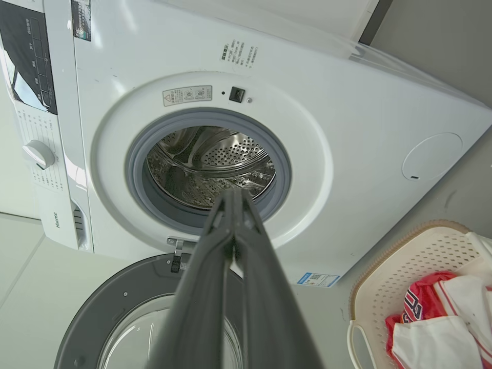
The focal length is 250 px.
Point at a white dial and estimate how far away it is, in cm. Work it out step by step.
Location: (39, 152)
Endpoints: (29, 142), (49, 165)
Size in the image = √((49 - 29)² + (165 - 142)²) = 30 px
Actual size ≈ 5.3 cm
Depth = focal length × actual size / size in the image = 250 × 5.3 / 30 = 44.2 cm
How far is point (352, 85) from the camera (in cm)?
38.0
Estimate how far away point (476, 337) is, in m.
0.362
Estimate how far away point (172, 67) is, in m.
0.363
